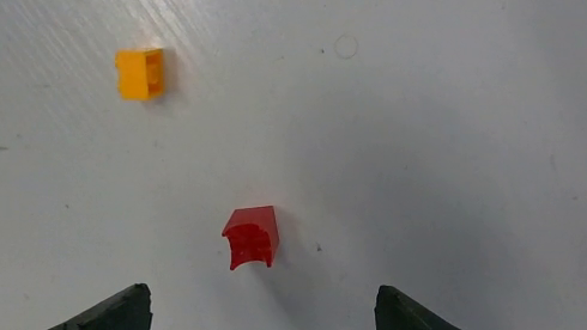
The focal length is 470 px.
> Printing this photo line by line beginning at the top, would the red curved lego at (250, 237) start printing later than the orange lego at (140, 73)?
Yes
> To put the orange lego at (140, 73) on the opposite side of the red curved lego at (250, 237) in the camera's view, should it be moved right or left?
Right
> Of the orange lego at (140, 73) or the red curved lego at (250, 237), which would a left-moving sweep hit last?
The orange lego
